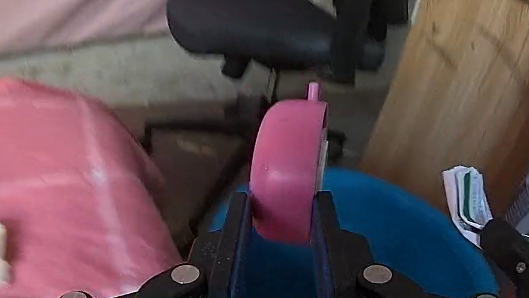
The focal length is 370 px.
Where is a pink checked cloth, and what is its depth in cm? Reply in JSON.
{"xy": [47, 160], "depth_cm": 23.5}
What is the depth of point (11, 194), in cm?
19.9
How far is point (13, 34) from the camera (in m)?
0.876
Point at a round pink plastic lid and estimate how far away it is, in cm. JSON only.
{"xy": [287, 170], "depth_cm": 11.4}
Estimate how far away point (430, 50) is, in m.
0.671
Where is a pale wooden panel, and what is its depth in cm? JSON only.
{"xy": [473, 77], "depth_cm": 59.9}
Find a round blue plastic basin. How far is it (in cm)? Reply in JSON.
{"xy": [430, 220], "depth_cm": 36.4}
